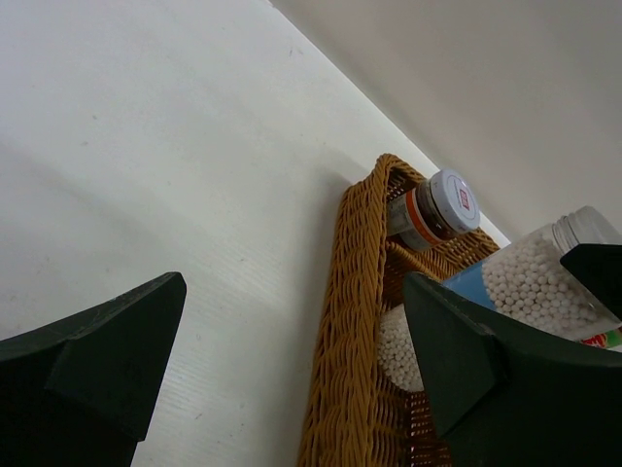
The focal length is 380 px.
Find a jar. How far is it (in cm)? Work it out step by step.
Position in the image: (439, 209)
Opposite edges: (416, 187), (444, 241)
Apparent size = sqrt((444 - 416)^2 + (241 - 187)^2) = 61 px
Actual size: about 5.6 cm
Distance from the camera = focal length * actual size / apparent size = 380 * 5.6 / 61 = 34.9 cm
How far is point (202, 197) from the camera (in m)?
0.286
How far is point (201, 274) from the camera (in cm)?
25.7
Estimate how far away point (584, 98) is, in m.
0.531
